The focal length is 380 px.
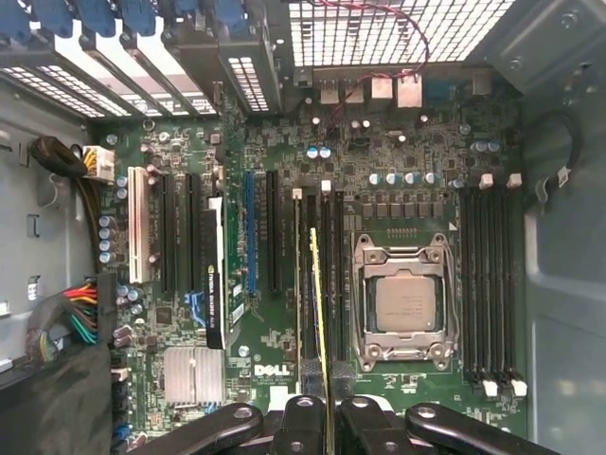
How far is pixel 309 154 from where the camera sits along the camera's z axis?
277 millimetres

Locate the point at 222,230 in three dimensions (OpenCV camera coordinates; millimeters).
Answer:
(-45, -1, 217)

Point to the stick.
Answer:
[320, 321]

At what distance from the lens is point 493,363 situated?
275mm

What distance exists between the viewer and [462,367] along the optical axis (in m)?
0.28

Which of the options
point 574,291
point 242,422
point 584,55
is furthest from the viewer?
point 574,291

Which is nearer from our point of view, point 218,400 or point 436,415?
point 436,415

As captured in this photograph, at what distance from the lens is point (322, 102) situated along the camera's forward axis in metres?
0.27

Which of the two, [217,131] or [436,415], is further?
[217,131]

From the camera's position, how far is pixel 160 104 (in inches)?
10.20

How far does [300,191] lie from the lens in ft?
0.87

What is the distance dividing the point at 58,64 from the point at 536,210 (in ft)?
1.04

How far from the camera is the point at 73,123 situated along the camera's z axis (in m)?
0.27

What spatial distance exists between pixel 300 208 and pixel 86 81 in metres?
0.15

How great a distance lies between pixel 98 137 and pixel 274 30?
0.17 meters

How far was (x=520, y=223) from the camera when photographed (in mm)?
280

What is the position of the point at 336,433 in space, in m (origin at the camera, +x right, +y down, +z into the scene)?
(0.011, 0.062, 0.115)

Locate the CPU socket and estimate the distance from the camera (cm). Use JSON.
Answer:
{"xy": [404, 303], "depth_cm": 27.5}

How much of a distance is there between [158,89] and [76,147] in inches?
3.51
